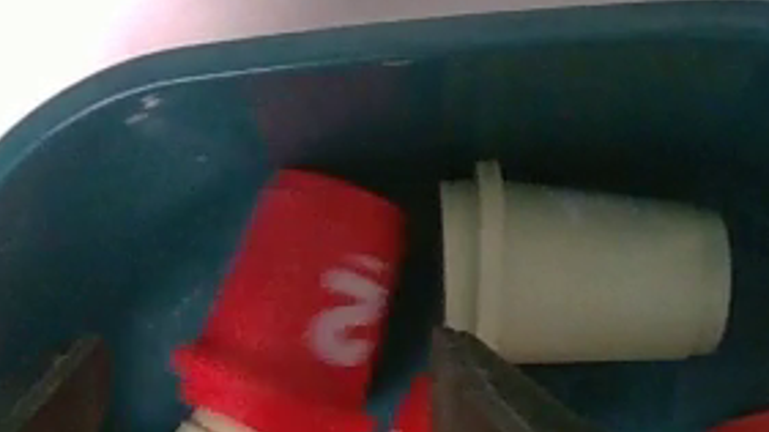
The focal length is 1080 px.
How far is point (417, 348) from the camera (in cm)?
19.0
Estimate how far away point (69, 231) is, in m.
0.176
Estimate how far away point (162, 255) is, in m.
0.198
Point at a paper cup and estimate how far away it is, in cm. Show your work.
Location: (559, 272)
Endpoints: (444, 262), (729, 262)
Size in the image = 729 - 444 = 285 px
True size ≈ 4.2 cm
Depth = focal length · true size / size in the image = 1080 · 4.2 / 285 = 15.9 cm
